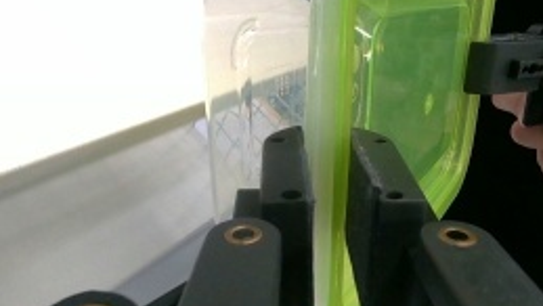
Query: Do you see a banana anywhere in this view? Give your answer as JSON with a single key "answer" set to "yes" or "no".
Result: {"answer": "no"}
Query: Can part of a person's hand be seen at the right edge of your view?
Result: Yes, some fingers are visible at the right edge.
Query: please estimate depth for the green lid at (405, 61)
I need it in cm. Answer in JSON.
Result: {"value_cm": 19.8}
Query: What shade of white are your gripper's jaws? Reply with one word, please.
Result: Black
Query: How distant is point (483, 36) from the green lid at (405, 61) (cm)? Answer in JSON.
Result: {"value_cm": 4.9}
